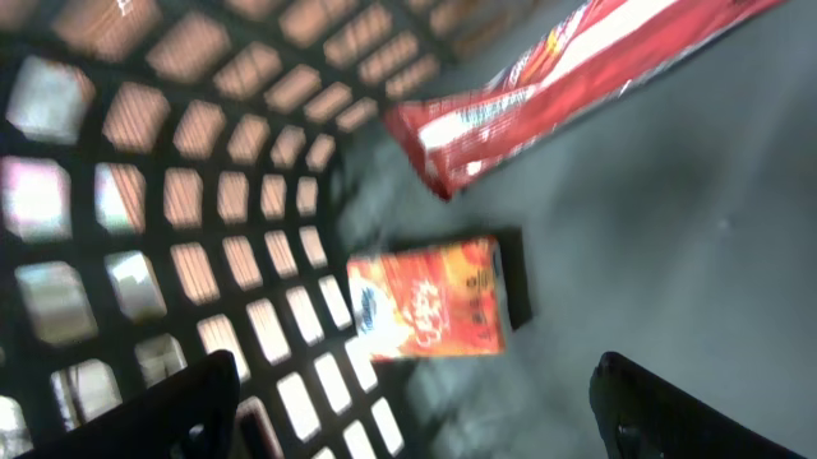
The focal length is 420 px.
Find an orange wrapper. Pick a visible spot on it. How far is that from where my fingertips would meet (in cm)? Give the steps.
Where the fingertips would meet: pixel (408, 376), depth: about 9.5 cm
Orange wrapper: pixel (427, 292), depth: about 18.8 cm
Ahead = object depth - fingertip depth = 18.8 - 9.5 = 9.3 cm
Right of the fingertips: about 0.8 cm
Down from the fingertips: about -0.5 cm
Straight-line distance = sqrt(ahead^2 + right^2 + down^2) = sqrt(9.3^2 + 0.8^2 + (-0.5)^2) = 9.3 cm
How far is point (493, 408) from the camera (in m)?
0.21
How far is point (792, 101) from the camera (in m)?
0.15
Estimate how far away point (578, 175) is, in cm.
18.8
